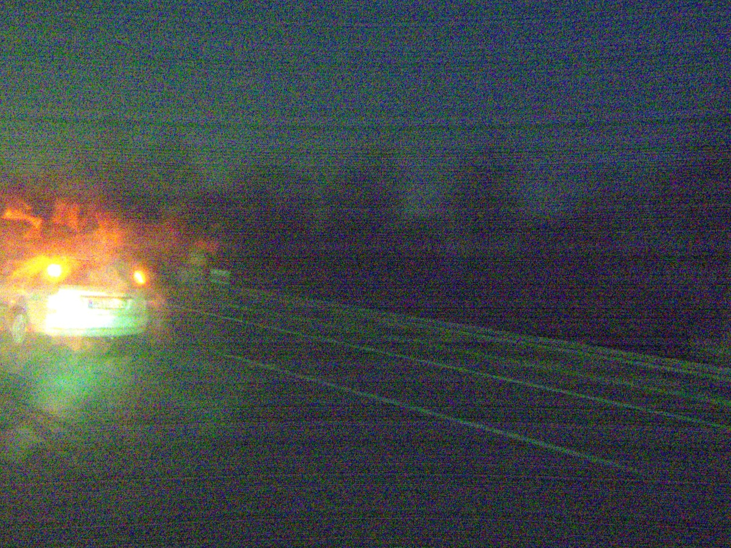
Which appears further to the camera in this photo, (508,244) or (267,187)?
(267,187)

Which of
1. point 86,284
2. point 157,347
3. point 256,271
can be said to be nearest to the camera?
point 86,284

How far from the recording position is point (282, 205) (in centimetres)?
2898

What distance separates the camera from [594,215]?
1834 cm

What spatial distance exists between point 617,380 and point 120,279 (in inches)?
418

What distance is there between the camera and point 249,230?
90.1ft

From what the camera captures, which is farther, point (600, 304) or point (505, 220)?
point (505, 220)

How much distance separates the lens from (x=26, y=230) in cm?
3890

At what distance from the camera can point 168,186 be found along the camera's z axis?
32755 mm

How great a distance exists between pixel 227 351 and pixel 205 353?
487 mm

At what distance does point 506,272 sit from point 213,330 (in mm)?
12320

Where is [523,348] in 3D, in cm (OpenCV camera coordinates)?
(504, 227, 1415)

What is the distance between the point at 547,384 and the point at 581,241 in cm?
1081

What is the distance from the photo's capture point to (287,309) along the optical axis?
18.7 metres

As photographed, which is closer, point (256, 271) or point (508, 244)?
point (508, 244)

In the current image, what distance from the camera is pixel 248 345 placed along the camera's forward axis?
9108mm

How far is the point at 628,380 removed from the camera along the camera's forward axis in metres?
10.6

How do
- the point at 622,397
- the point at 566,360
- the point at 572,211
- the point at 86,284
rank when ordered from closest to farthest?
the point at 86,284 < the point at 622,397 < the point at 566,360 < the point at 572,211

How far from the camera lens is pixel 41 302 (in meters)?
5.96

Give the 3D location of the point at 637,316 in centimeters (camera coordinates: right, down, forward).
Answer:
(1123, 167, 1824)

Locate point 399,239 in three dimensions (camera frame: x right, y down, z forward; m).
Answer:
(1.91, -1.83, 25.29)

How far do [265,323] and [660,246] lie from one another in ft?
50.8

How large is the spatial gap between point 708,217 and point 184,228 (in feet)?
92.4
